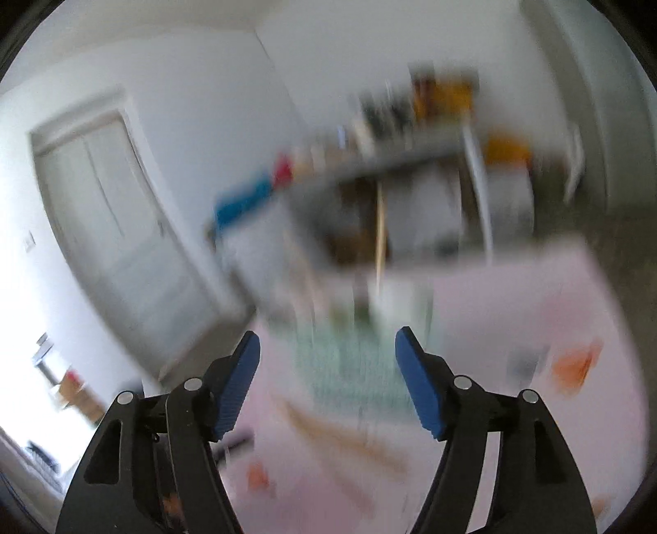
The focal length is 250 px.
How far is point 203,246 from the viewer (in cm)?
159.4

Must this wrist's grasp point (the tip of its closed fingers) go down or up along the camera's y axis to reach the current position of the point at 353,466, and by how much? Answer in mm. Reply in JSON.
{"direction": "down", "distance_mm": 189}

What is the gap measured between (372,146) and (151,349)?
6.330 ft

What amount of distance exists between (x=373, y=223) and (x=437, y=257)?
44.2cm

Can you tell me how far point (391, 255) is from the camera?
1.550 meters

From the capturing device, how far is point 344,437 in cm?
26.9

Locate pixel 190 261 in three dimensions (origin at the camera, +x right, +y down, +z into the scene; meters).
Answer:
(-1.030, -0.076, 1.724)

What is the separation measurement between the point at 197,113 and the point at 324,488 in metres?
2.208

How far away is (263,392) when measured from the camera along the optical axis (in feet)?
1.292

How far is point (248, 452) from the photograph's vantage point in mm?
288

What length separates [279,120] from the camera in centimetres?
213.4

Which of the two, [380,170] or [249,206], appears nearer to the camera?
[249,206]

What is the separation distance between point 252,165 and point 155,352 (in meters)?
1.668

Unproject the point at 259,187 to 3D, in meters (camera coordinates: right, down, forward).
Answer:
(-0.355, -0.445, 1.265)

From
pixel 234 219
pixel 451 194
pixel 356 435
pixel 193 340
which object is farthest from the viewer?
pixel 193 340

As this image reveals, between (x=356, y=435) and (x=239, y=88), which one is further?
(x=239, y=88)

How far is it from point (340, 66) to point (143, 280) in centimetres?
243.5

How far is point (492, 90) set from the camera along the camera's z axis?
124.0 cm

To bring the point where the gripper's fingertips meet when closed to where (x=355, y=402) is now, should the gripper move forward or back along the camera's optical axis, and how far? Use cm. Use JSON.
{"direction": "forward", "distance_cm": 15.4}

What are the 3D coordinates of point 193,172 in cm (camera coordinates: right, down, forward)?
(-95.0, -70.9, 153.0)

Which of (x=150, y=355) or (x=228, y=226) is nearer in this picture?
(x=228, y=226)

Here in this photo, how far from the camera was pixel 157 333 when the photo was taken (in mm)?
1524

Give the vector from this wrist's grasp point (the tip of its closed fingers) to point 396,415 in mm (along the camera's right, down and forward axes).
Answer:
(86, 141, 137)

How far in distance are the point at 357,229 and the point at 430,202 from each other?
487mm

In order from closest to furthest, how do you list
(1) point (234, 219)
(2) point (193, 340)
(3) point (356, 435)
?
1. (3) point (356, 435)
2. (1) point (234, 219)
3. (2) point (193, 340)

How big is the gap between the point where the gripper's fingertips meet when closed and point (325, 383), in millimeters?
188

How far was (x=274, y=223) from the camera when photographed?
1160 mm
